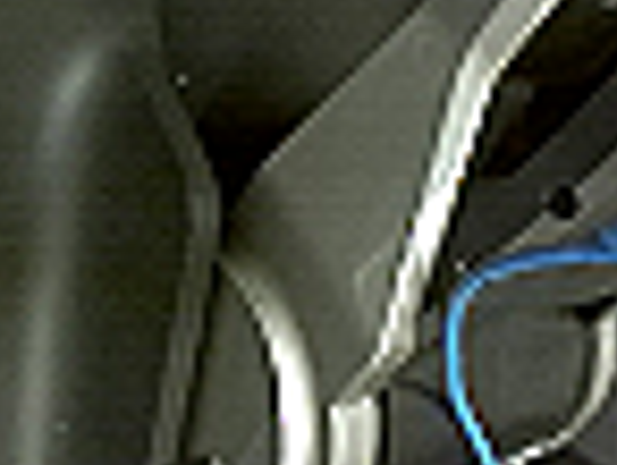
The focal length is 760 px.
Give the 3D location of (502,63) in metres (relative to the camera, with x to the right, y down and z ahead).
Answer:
(0.051, -0.045, 0.199)

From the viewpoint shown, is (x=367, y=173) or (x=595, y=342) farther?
(x=595, y=342)

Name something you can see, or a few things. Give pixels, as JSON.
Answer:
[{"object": "thin blue cable", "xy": [452, 342]}]

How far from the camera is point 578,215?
0.195 m

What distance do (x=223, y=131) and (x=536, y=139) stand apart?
13.9 centimetres

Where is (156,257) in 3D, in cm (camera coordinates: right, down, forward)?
(-4.7, 0.8, 23.5)

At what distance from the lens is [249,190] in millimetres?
243

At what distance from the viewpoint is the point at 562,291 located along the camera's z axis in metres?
0.255

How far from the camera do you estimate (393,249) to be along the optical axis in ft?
0.677

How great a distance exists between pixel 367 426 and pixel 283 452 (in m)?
0.026

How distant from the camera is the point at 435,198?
20.2 centimetres

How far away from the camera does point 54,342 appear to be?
250mm

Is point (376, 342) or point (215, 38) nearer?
point (376, 342)

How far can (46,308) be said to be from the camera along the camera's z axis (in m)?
0.247

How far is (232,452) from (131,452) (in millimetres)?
35

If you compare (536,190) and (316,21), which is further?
(316,21)

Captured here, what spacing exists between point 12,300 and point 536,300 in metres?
0.170

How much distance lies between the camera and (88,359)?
0.250m
